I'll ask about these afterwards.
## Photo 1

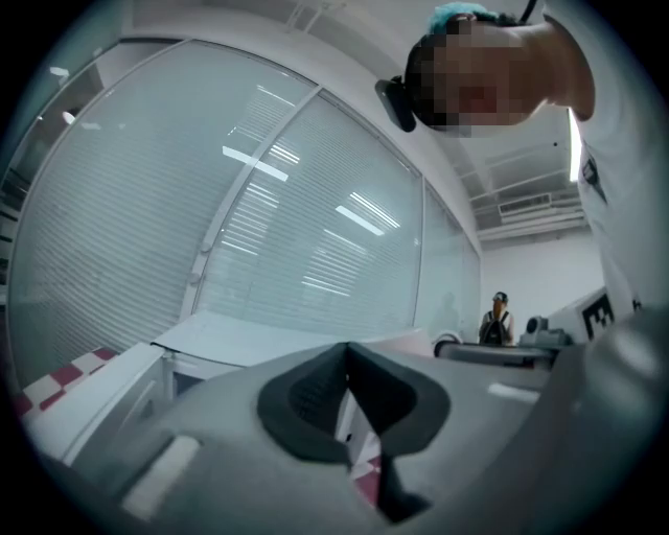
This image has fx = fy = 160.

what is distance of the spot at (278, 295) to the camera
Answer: Maybe 54.1 cm.
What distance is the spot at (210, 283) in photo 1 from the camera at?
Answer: 41.8 cm from the camera.
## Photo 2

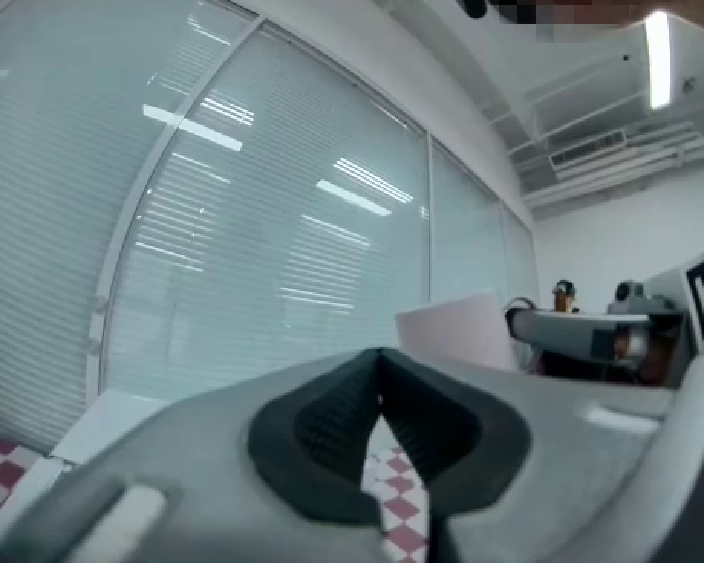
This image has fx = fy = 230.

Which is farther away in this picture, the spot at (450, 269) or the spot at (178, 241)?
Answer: The spot at (450, 269).
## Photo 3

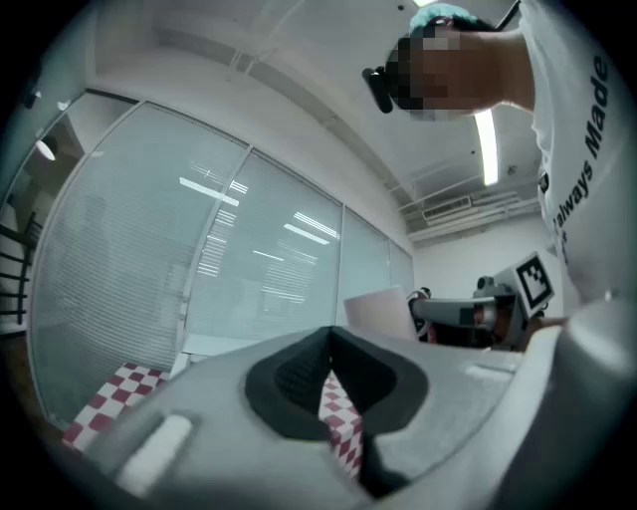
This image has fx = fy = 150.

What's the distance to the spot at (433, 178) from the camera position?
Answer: Roughly 214.5 cm.
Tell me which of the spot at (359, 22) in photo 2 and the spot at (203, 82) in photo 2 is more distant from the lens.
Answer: I'd go with the spot at (359, 22) in photo 2.
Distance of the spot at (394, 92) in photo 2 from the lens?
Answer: About 105.6 cm from the camera.
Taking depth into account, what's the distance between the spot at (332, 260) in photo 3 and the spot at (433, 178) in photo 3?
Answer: approx 244.9 cm
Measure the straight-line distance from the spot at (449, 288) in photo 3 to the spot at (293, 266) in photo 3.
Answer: Best guess: 297.7 cm.
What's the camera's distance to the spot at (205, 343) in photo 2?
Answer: Its depth is about 56.1 cm.
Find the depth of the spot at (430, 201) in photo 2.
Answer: Depth: 116.7 cm.
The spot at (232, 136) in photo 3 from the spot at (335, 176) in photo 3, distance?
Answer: Around 119.9 cm.
